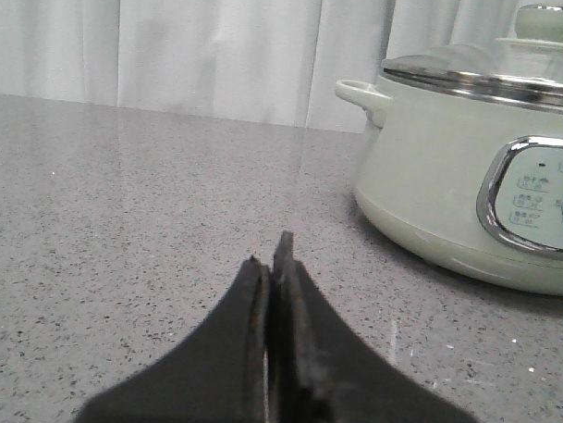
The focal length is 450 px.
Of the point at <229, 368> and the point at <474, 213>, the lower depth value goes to the point at <229, 368>.
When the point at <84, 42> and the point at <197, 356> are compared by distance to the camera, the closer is the point at <197, 356>.
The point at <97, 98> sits 75.2cm from the camera.
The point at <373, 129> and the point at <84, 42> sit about 55.7cm from each other.
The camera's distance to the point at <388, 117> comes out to 34.5cm.
